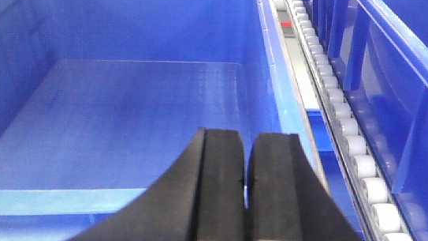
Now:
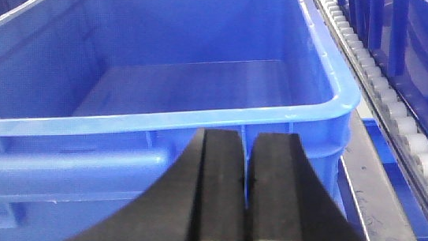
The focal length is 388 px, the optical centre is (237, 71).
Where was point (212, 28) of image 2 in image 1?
[172, 27]
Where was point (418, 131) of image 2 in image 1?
[366, 150]
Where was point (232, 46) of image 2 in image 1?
[191, 46]
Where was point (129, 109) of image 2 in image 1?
[79, 113]
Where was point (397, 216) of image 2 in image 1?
out of view
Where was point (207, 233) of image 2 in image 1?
on the gripper
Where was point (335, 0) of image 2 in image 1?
out of view
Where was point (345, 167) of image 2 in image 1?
hidden
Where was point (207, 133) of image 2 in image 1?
on the gripper
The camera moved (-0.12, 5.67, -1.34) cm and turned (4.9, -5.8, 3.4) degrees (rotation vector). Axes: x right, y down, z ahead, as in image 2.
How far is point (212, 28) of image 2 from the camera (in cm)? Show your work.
Match in image 1: (172, 27)
Lens distortion: small
Without the rotation = (172, 27) rotated by (-4.9, 5.8, -3.4) degrees = (211, 63)
Shift in y = 63 - 28 = 35 px
Pixels from centre = 63 - 71 = -8 px
Depth = (focal length * move down - pixels from centre * move ahead) / shift = (388 * 5.67 - (-8) * (-1.34)) / 35 = (2199.96 - 10.72) / 35 = 2189.24 / 35 = 62.5 cm
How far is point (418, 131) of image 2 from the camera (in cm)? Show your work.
Match in image 1: (366, 150)
Lens distortion: small
Without the rotation = (366, 150) rotated by (-4.9, 5.8, -3.4) degrees = (420, 180)
Shift in y = 180 - 131 = 49 px
Pixels from centre = 180 - 71 = 109 px
Depth = (focal length * move down - pixels from centre * move ahead) / shift = (388 * 5.67 - 109 * (-1.34)) / 49 = (2199.96 - (-146.06)) / 49 = 2346.02 / 49 = 47.9 cm
